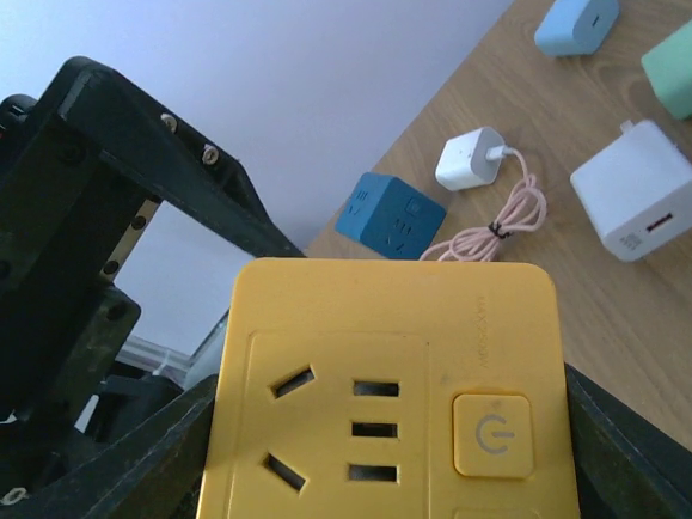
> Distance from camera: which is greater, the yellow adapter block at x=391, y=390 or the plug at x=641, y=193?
plug
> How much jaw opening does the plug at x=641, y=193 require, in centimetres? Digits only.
5.0
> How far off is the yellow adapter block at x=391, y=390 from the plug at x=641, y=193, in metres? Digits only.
0.186
